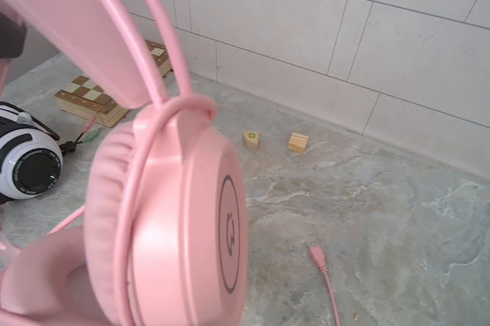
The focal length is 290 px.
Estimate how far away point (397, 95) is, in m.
0.497
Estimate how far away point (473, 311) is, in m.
0.370
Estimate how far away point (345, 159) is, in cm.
51.3
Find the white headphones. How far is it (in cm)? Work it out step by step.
Location: (27, 165)
Opposite edges: (26, 111), (26, 199)
Size in pixels = 199 − 111 = 88 px
Physical size ≈ 11.8 cm
Depth = focal length × physical size ÷ size in pixels = 290 × 11.8 ÷ 88 = 38.9 cm
